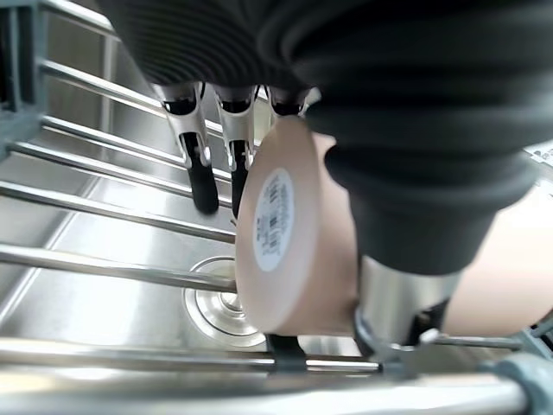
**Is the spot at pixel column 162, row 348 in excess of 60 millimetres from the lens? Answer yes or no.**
yes

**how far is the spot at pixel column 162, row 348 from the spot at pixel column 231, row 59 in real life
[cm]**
Roughly 10.9 centimetres.

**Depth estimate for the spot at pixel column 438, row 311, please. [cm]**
I'd estimate 7.5 centimetres.

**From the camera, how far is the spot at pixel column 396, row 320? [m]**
0.075 metres from the camera.

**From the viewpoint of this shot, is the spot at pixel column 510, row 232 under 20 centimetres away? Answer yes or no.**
yes

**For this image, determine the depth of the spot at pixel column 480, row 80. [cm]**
Roughly 4.3 centimetres from the viewpoint.

